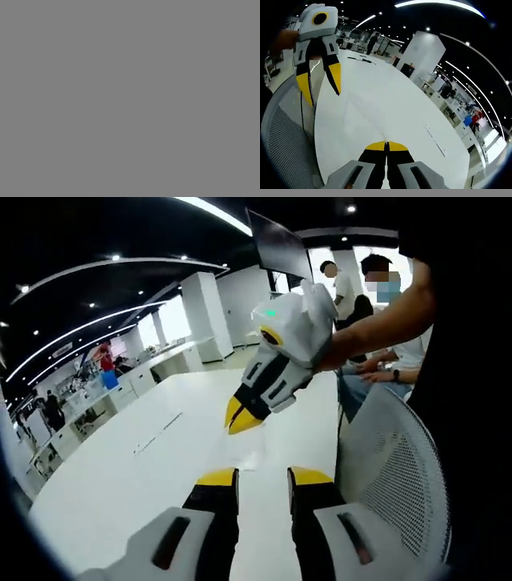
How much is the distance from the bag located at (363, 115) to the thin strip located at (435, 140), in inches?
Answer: Approximately 18.2 inches
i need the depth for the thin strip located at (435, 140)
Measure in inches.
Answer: Approximately 16.8 inches
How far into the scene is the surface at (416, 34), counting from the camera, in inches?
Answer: Approximately 85.0 inches
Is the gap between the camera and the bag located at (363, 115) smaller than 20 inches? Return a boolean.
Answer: True
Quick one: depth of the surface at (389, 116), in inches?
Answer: Approximately 16.6 inches
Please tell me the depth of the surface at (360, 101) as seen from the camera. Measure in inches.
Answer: Approximately 15.7 inches
